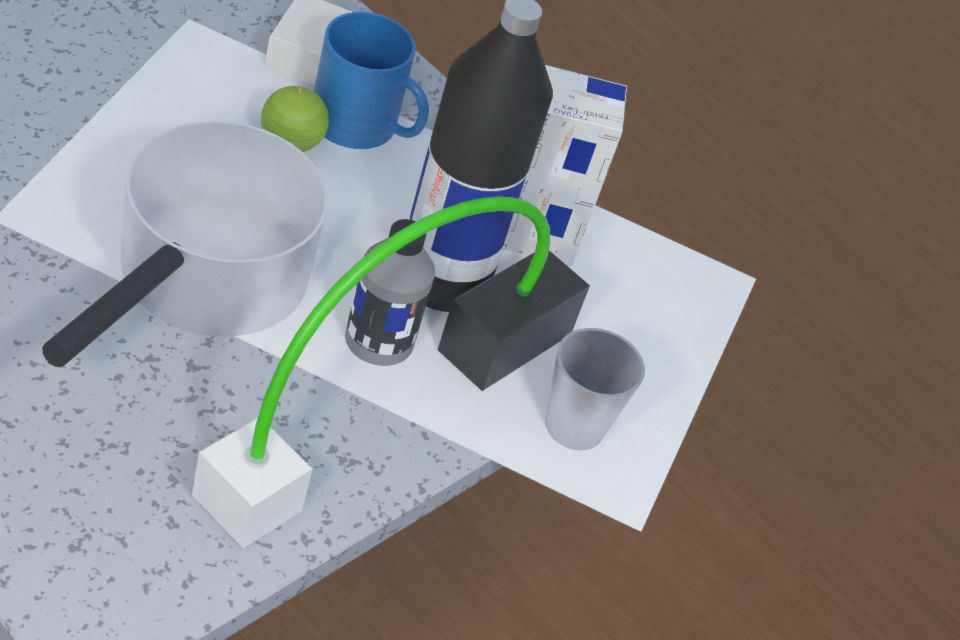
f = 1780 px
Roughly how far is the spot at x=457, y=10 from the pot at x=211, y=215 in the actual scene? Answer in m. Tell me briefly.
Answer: approx 1.69m
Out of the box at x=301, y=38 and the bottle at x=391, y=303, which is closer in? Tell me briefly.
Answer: the bottle
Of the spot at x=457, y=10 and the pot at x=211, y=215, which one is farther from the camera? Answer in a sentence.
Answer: The more distant is the spot at x=457, y=10.
